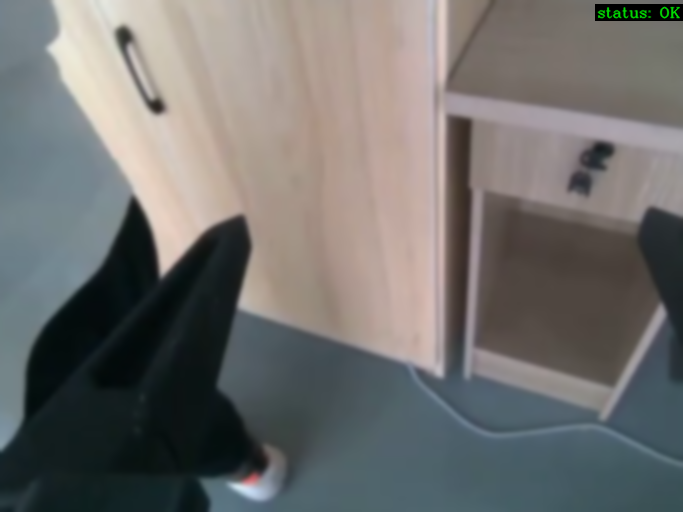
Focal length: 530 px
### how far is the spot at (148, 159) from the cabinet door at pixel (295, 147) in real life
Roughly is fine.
27 cm

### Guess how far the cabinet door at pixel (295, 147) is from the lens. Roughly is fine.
68 cm

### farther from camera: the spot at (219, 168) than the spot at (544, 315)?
no

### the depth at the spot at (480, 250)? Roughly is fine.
74 cm

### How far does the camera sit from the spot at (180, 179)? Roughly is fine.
83 cm

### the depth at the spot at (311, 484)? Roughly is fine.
94 cm

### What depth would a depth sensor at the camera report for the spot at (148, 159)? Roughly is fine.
83 cm

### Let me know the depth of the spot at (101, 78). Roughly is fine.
74 cm

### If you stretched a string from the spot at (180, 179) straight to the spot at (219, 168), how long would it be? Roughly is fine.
9 cm

